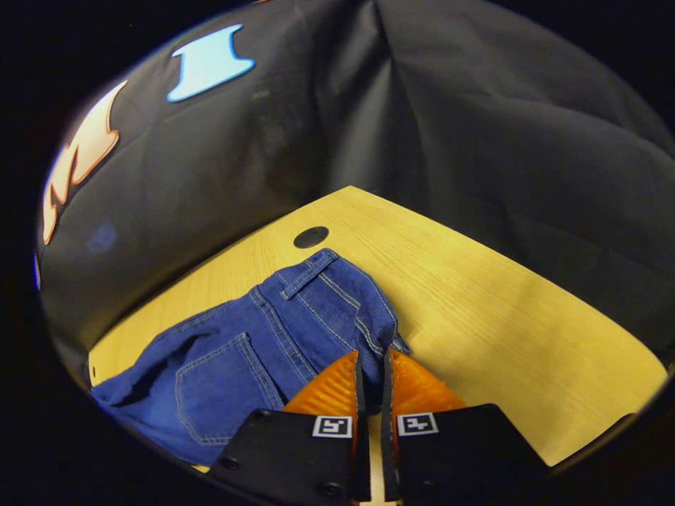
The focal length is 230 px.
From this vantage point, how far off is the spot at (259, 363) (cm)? I'd say 16.3 cm.
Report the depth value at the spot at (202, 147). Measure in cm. 27.5 cm from the camera.
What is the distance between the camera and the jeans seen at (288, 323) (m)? About 0.193 m from the camera.
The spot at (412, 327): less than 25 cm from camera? yes
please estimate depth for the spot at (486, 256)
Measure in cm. Around 19.5 cm.
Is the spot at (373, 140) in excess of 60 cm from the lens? no
